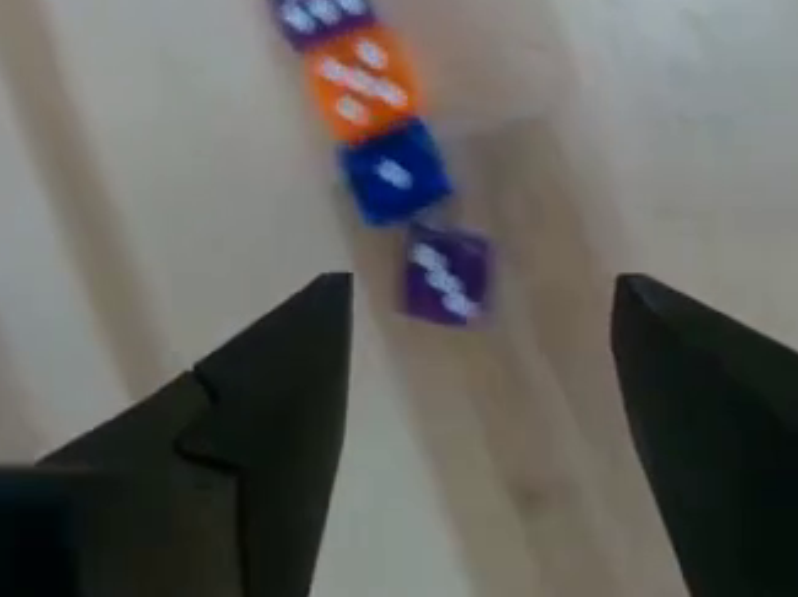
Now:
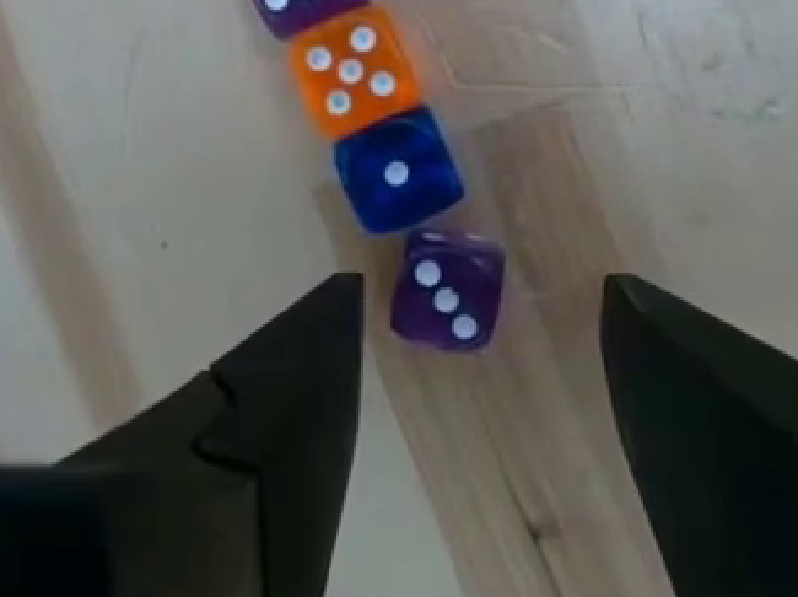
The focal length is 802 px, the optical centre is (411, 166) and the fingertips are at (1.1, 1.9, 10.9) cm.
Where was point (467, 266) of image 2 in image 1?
[461, 252]
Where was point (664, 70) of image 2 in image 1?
[636, 82]
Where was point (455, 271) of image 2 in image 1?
[450, 256]
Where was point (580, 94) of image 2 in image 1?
[563, 102]
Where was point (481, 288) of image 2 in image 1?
[473, 272]
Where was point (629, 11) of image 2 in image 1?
[606, 30]
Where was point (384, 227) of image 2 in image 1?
[385, 220]
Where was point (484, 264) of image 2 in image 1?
[476, 250]
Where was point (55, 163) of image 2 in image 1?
[98, 164]
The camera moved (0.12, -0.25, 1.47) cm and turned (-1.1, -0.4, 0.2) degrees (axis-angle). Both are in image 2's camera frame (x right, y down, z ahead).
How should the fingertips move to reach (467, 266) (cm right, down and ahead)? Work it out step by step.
In image 1: (461, 252)
Lens distortion: small
With the camera's turn undone = (461, 252) rotated by (1.1, 0.4, -0.2) degrees = (467, 236)
Disparity in y = 236 − 266 = -30 px
Pixels from centre = 236 − 166 = 70 px
Depth = (focal length × move down − pixels from centre × move ahead) / disparity = (802 × (-0.25) − 70 × 1.47) / (-30) = (-200.5 − 102.9) / (-30) = -303.4 / (-30) = 10.1 cm
Right of the camera = (x − centre x) × depth / focal length = (467 − 411) × 10.1 / 802 = 0.7 cm
Down from the camera = (y − centre y) × depth / focal length = (266 − 166) × 10.1 / 802 = 1.3 cm
Offset = (right, down, depth) − fingertips = (0.7, 1.3, 10.1) − (1.1, 1.9, 10.9) = (-0.4, -0.6, -0.8) cm
Between the fingers? yes
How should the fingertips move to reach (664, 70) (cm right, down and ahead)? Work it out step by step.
In image 1: (636, 82)
Lens distortion: small
With the camera's turn undone = (636, 82) rotated by (1.1, 0.4, -0.2) degrees = (642, 65)
Disparity in x = 642 − 664 = -22 px
Pixels from centre = 642 − 411 = 231 px
Depth = (focal length × move right − pixels from centre × move ahead) / disparity = (802 × 0.12 − 231 × 1.47) / (-22) = (96.24 − 339.57) / (-22) = -243.33 / (-22) = 11.1 cm
Right of the camera = (x − centre x) × depth / focal length = (664 − 411) × 11.1 / 802 = 3.5 cm
Down from the camera = (y − centre y) × depth / focal length = (70 − 166) × 11.1 / 802 = -1.3 cm
Offset = (right, down, depth) − fingertips = (3.5, -1.3, 11.1) − (1.1, 1.9, 10.9) = (2.4, -3.2, 0.2) cm
Between the fingers? no
